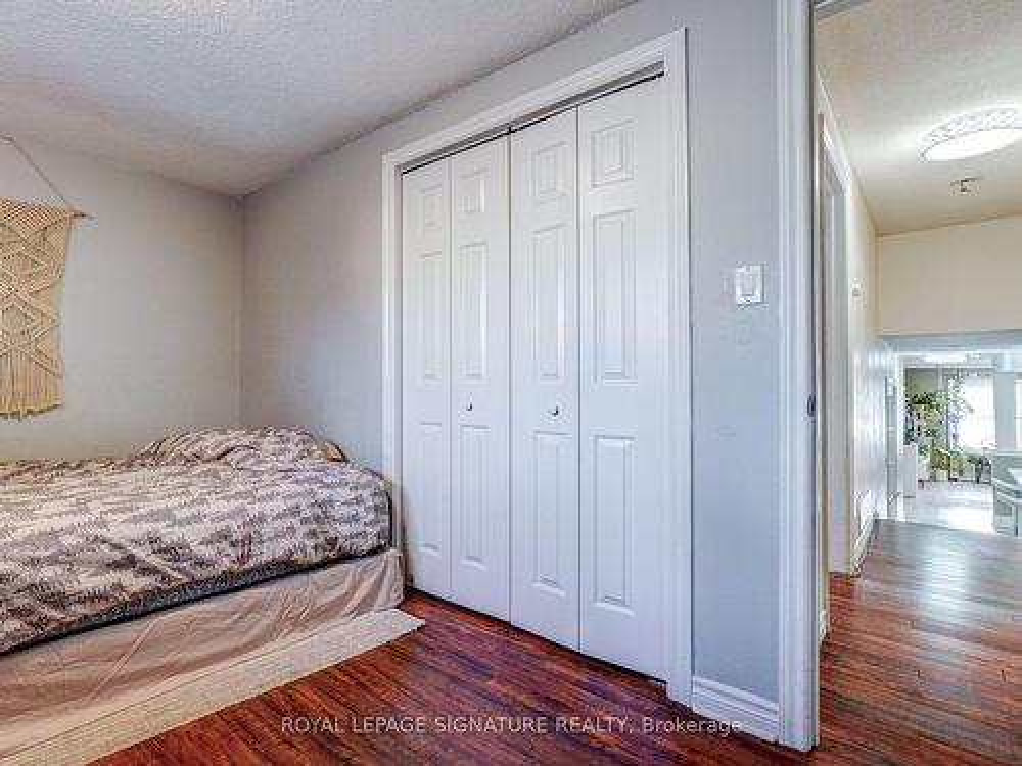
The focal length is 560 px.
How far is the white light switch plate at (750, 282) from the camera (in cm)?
162.1
